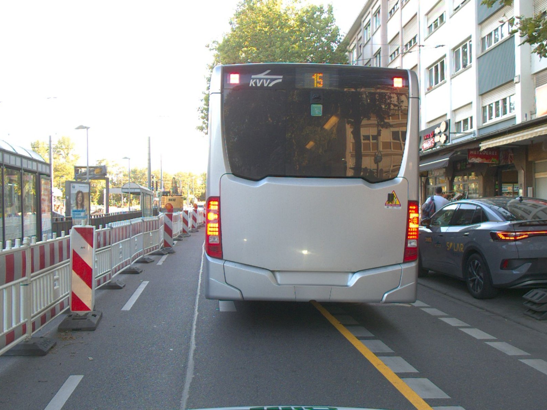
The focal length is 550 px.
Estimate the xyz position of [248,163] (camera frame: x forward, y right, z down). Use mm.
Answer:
(6247, -284, -447)

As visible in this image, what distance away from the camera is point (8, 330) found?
5.06 meters

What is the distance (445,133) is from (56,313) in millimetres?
18945

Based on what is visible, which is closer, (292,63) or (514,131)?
(292,63)

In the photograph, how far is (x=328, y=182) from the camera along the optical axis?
246 inches

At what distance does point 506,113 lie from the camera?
20984 mm

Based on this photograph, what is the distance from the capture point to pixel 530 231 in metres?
8.41

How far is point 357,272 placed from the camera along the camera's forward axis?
6357 millimetres

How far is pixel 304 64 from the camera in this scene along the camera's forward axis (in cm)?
637

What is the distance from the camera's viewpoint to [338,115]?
6276 mm

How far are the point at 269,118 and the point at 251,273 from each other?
168cm

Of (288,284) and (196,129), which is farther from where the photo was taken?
(196,129)

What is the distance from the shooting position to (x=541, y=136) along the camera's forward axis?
17.9 meters

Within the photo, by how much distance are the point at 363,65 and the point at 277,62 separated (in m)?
1.02

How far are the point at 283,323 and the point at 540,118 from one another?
1141cm

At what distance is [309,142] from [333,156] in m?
0.32

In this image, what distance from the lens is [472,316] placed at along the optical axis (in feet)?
25.7

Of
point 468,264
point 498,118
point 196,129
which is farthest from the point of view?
point 196,129

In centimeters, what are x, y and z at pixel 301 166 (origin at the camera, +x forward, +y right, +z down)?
(630, 32, -41)

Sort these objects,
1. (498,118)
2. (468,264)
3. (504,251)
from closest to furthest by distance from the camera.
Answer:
(504,251) < (468,264) < (498,118)

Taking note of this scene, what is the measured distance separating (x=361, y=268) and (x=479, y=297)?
3.82m

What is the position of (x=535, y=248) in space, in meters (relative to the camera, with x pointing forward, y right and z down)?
(8.34, 3.92, 0.63)

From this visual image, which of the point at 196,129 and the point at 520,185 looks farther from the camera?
the point at 196,129
